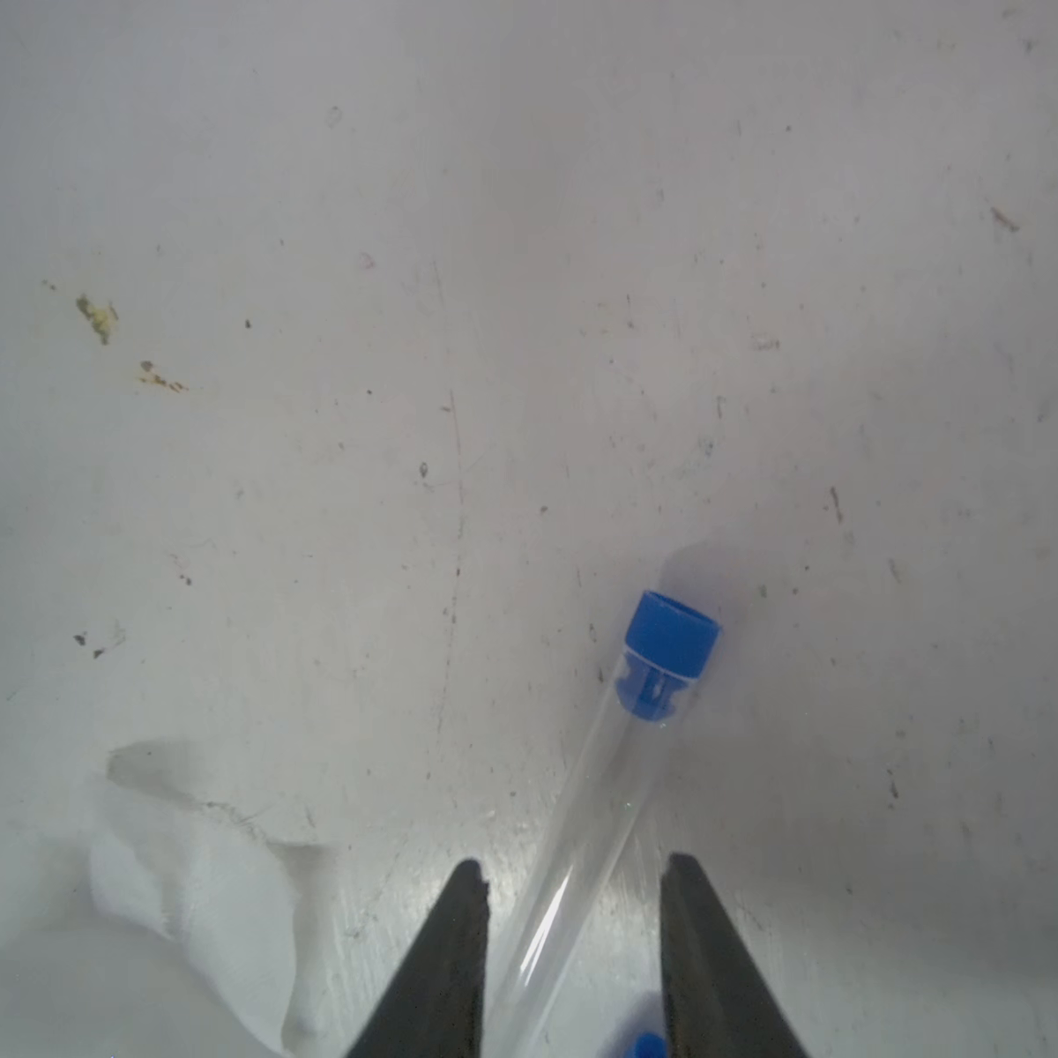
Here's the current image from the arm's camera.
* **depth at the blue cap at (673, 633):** 11.2 centimeters.
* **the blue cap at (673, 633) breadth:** 1.6 centimeters.
